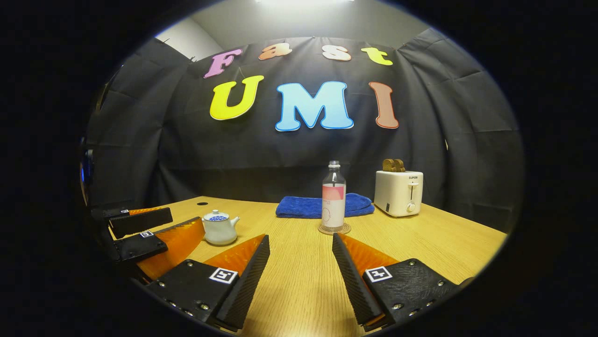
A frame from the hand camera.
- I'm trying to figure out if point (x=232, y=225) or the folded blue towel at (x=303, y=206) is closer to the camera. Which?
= point (x=232, y=225)
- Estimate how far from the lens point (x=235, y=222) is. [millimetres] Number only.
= 296
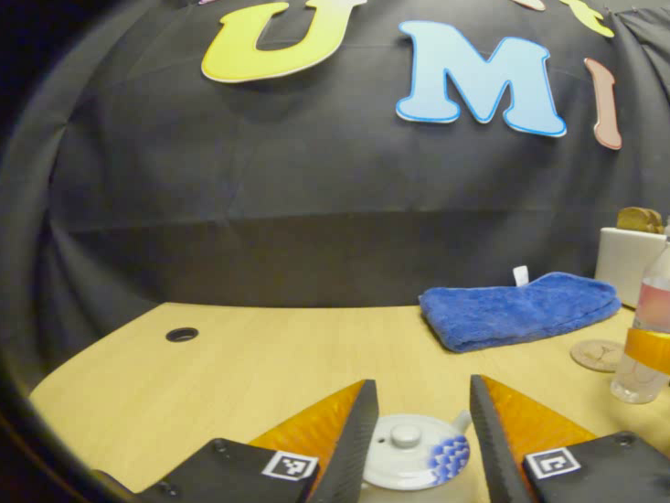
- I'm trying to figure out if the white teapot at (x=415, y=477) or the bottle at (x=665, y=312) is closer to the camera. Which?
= white teapot
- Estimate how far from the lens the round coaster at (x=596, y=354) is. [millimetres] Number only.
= 228
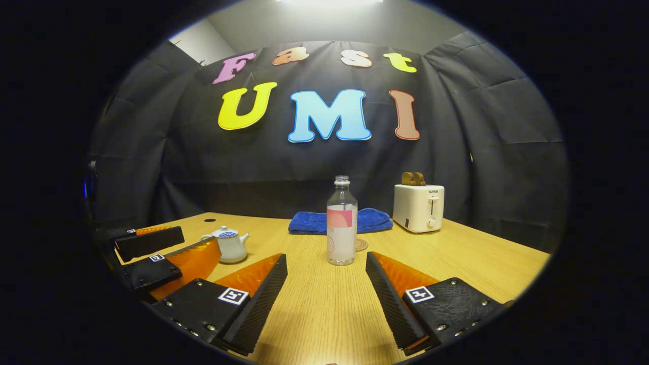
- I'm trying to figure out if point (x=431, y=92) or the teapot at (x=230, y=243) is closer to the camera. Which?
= teapot at (x=230, y=243)
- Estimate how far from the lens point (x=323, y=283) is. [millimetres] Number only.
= 225
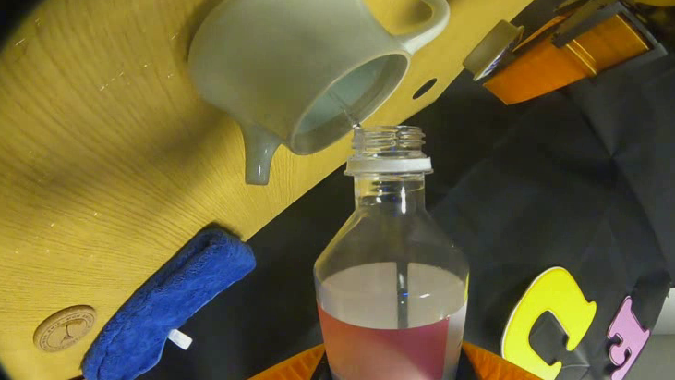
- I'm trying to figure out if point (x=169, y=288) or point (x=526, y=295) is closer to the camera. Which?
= point (x=169, y=288)
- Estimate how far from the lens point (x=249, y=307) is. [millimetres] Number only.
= 435
